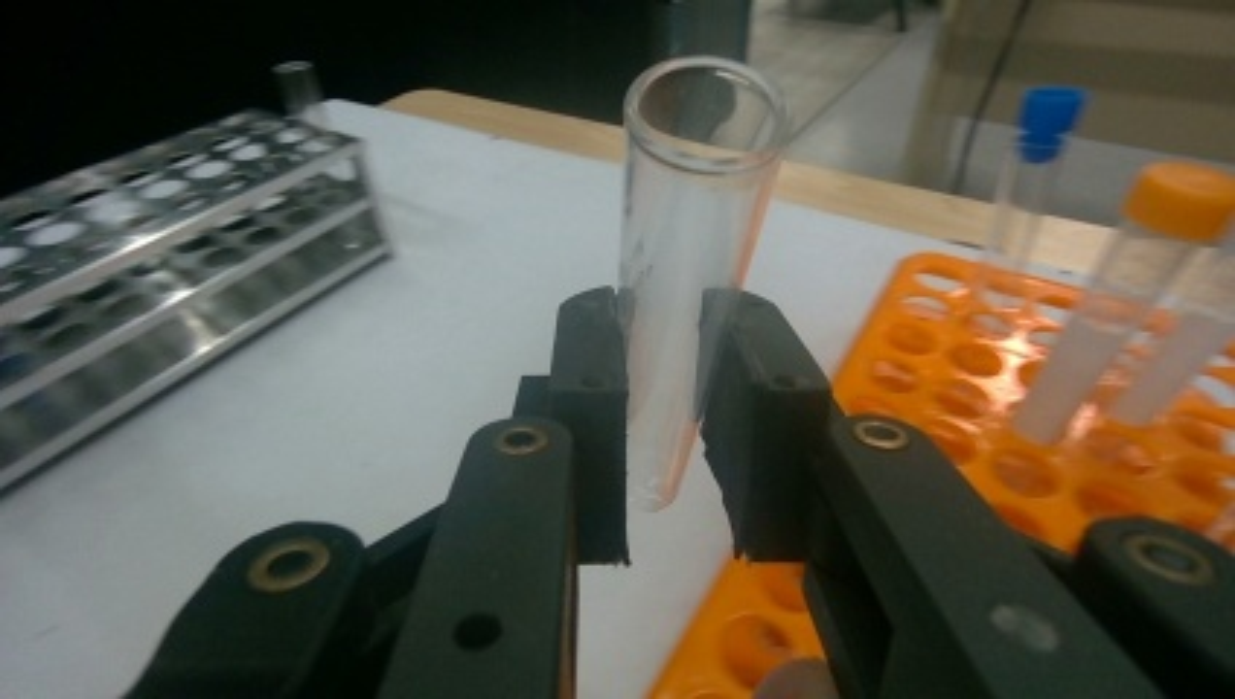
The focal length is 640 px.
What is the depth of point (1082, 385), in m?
0.180
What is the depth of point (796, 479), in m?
0.081
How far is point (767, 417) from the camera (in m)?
0.078
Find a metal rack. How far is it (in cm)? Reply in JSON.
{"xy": [179, 269], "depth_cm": 29.5}
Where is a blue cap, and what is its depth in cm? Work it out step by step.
Position in the image: (1052, 106)
Edge pixels: (1052, 88), (1052, 158)
Size in the image = 158 - 88 = 70 px
Real size: about 2.1 cm
Depth = focal length * real size / size in the image = 640 * 2.1 / 70 = 19.2 cm
